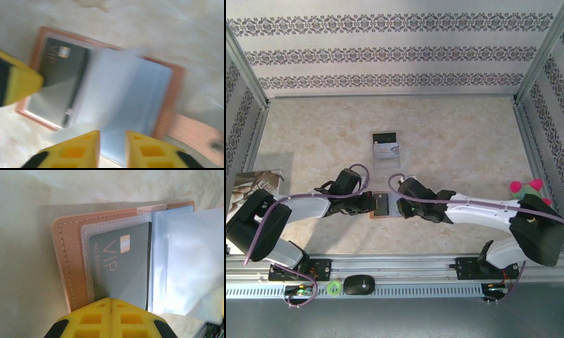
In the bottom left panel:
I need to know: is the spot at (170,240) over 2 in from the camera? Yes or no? yes
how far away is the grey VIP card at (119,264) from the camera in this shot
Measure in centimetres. ~9.4 cm
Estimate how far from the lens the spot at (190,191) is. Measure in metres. ~0.152 m
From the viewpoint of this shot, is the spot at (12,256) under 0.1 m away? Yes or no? yes
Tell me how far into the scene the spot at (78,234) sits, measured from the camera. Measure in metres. ~0.071 m
